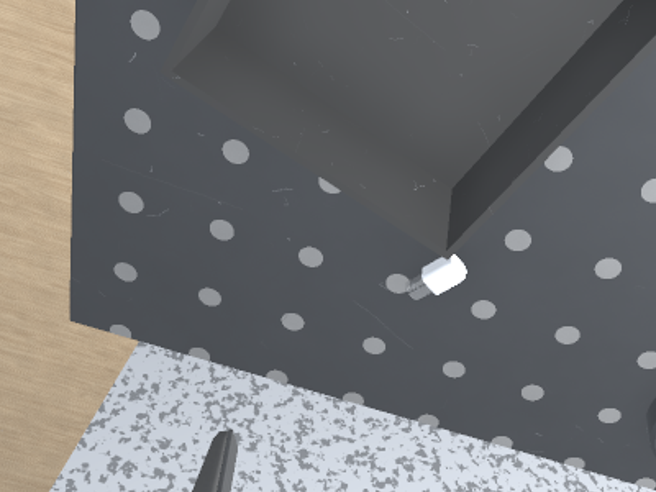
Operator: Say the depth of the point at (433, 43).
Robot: About 35.9 centimeters.
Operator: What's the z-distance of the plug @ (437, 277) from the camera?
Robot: About 42.9 centimeters.
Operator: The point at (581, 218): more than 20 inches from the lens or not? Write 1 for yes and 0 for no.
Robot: 0
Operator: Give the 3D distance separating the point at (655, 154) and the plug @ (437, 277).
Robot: About 14.3 centimeters.
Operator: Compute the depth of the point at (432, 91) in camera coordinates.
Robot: About 37.4 centimeters.
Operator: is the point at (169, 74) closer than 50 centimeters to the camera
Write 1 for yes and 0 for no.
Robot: 1
